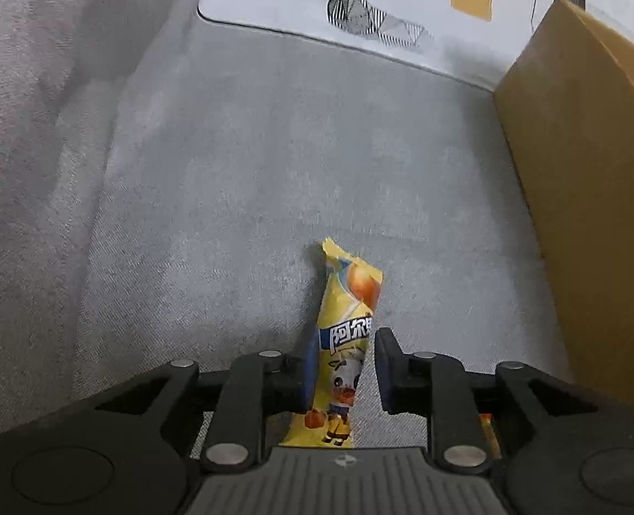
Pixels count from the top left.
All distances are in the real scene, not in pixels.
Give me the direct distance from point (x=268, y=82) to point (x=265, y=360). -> 9.7 in.
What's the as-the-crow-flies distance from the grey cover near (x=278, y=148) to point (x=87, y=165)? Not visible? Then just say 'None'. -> 5.0 in.
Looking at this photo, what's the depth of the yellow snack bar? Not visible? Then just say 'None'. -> 5.9 in.
